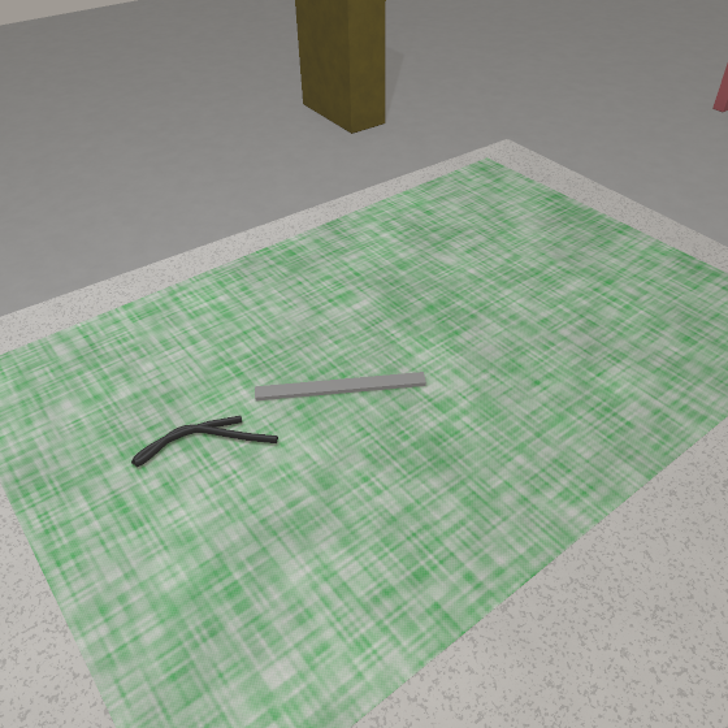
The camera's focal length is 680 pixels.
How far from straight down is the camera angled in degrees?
48
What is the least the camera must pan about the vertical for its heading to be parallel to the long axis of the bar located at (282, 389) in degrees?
85
